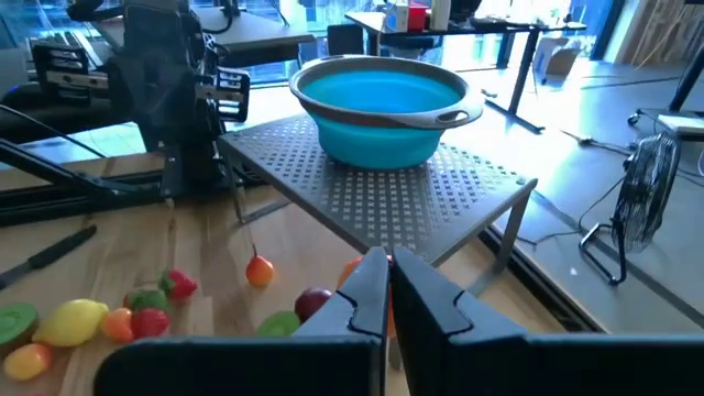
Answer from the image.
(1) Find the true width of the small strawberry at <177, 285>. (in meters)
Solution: 0.037
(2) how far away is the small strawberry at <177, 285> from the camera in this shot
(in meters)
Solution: 0.394
